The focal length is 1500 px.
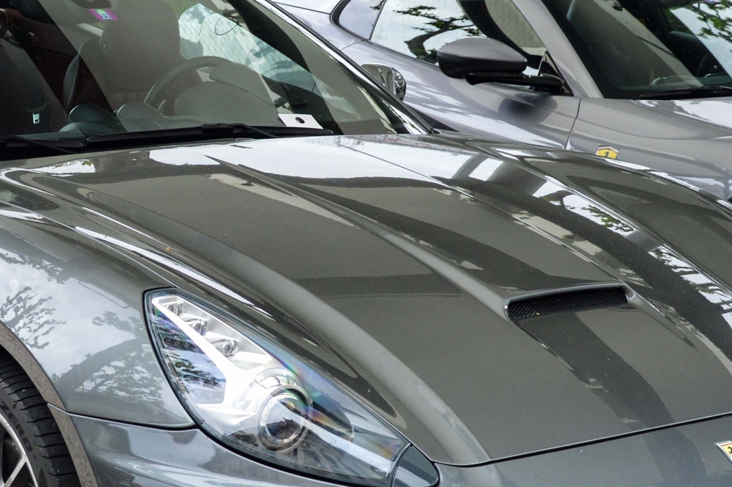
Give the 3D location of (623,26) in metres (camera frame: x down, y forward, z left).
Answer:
(-0.77, 5.60, -0.92)

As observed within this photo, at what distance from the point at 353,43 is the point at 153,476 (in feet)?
12.8

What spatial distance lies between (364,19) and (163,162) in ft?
9.84

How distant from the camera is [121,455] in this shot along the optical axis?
2.43 m

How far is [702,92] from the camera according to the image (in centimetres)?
534

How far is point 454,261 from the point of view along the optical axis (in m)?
2.91

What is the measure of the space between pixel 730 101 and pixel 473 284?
106 inches

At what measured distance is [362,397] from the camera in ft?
8.06

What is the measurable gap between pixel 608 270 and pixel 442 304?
448mm

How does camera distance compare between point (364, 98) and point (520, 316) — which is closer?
point (520, 316)

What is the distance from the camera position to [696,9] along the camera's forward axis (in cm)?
572

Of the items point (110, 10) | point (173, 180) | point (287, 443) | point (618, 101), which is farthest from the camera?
point (618, 101)

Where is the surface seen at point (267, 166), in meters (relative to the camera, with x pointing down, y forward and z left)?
(-0.17, 3.37, 0.22)

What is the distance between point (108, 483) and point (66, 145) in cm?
120

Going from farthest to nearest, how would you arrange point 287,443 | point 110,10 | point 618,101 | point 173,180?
point 618,101 > point 110,10 > point 173,180 > point 287,443

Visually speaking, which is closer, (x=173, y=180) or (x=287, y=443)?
(x=287, y=443)

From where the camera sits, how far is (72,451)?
2492mm

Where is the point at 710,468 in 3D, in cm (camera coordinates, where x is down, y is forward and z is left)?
(37, 252, -57)

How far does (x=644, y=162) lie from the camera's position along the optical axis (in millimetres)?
5054

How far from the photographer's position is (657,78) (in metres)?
5.42

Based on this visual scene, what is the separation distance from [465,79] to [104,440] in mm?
3339

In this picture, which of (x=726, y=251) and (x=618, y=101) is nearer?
(x=726, y=251)

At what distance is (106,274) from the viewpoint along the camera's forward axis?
2.66 m
